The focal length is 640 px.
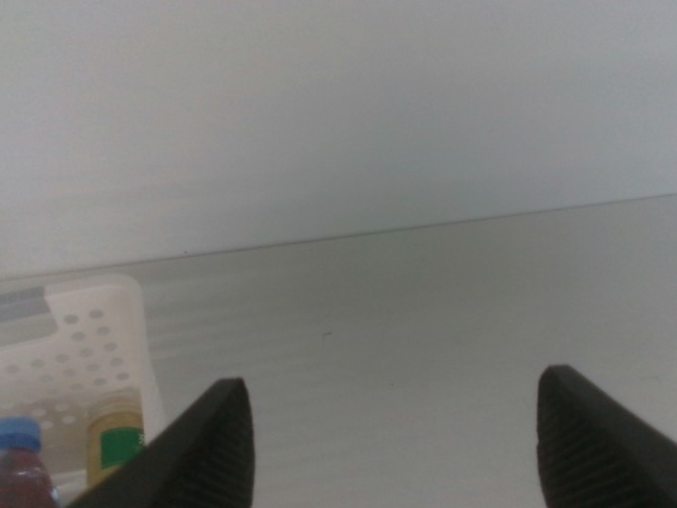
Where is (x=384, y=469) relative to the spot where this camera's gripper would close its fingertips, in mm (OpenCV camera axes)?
(22, 127, 351)

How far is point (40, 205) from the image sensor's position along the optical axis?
1.796 ft

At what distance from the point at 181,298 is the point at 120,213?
9.1cm

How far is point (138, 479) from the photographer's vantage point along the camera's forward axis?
8.4cm

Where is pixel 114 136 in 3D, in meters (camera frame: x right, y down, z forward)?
(-0.176, -0.093, 0.521)

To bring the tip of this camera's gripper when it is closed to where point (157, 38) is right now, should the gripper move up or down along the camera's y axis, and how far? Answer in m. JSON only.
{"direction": "up", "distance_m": 0.188}

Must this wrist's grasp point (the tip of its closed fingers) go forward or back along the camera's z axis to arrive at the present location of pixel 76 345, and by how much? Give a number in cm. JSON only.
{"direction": "forward", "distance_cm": 29.9}

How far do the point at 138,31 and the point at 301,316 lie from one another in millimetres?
264

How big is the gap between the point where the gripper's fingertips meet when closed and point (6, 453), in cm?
36.0

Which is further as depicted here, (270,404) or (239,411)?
(270,404)

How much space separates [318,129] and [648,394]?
34.9 centimetres

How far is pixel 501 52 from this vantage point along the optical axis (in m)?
0.515

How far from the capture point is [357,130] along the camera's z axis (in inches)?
21.73

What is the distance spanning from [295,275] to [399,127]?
17.1 cm

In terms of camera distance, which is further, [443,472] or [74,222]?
[74,222]

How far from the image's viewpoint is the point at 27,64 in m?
0.475

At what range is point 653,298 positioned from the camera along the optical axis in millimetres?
578

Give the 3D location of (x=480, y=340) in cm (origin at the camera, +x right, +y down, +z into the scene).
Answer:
(12.4, 7.6, 55.1)

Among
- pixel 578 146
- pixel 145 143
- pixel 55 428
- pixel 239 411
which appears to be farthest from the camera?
pixel 578 146

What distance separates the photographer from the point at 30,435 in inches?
16.38

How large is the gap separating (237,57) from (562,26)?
0.258 metres

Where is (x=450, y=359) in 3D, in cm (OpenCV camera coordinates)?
(9.5, 9.0, 53.9)

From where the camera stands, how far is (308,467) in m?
0.474

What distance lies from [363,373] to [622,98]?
34.1 cm

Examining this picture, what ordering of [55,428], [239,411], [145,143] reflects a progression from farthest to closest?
[145,143] → [55,428] → [239,411]

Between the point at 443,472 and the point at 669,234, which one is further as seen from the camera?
the point at 669,234

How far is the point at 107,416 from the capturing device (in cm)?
45.3
